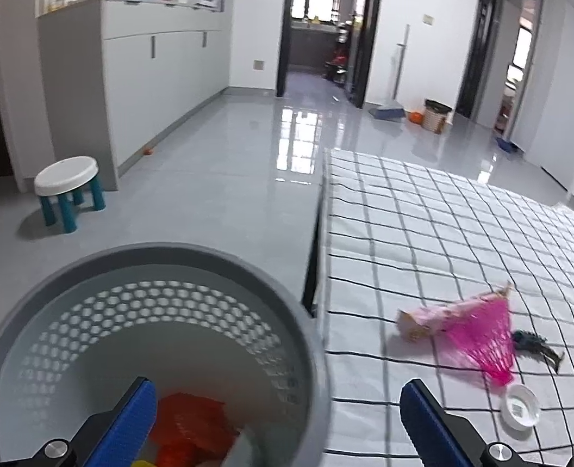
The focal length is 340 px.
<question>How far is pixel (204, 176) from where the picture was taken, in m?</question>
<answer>1.482</answer>
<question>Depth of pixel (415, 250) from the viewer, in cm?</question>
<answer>35.7</answer>
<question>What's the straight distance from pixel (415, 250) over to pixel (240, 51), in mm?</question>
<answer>3078</answer>
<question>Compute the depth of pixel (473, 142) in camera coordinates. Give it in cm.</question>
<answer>288.4</answer>
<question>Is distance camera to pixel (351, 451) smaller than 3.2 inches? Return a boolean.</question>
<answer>false</answer>
